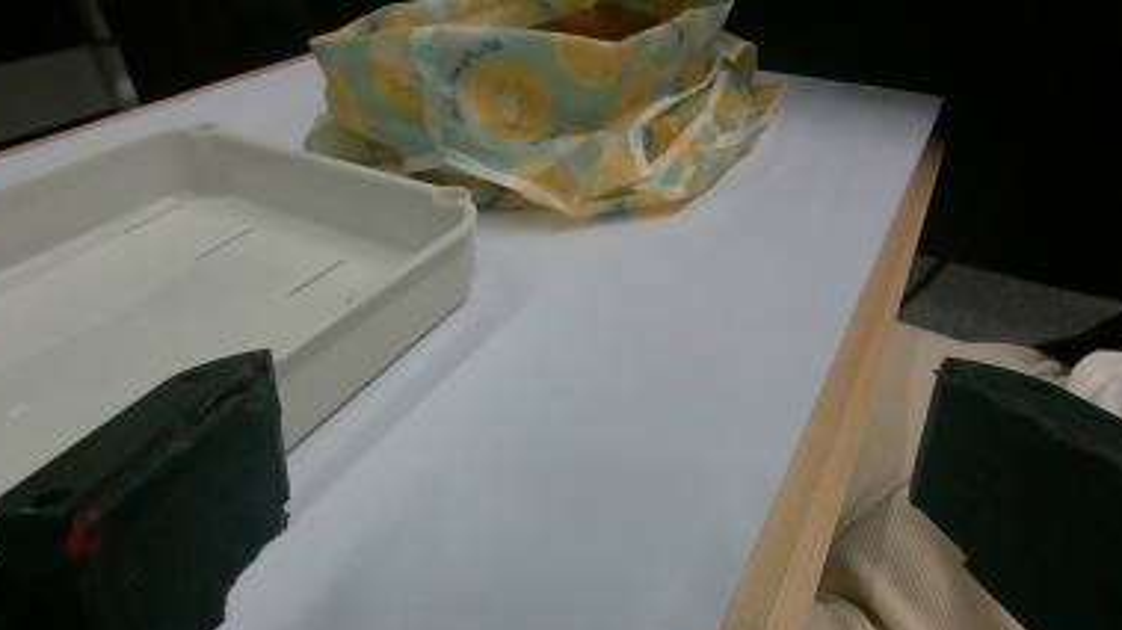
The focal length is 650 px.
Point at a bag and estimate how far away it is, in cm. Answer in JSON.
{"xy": [587, 125], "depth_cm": 33.8}
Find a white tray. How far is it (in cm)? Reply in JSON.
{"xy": [205, 244], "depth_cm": 31.6}
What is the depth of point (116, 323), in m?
0.27
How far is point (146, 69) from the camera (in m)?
1.62
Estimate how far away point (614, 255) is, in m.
0.31
